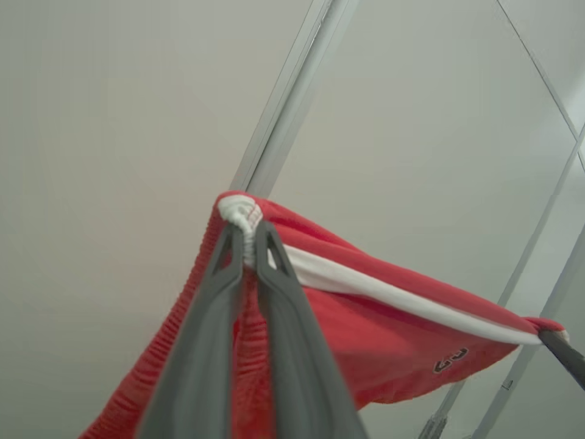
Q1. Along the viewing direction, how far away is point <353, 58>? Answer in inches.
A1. 19.1 inches

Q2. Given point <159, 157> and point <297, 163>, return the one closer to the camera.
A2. point <159, 157>

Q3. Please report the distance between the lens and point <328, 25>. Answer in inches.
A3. 17.8 inches

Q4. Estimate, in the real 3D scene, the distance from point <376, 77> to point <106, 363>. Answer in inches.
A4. 24.4 inches

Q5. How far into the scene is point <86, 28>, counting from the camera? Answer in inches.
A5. 11.5 inches

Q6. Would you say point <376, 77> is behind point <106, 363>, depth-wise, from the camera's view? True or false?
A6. true

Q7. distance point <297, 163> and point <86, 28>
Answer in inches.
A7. 12.8 inches

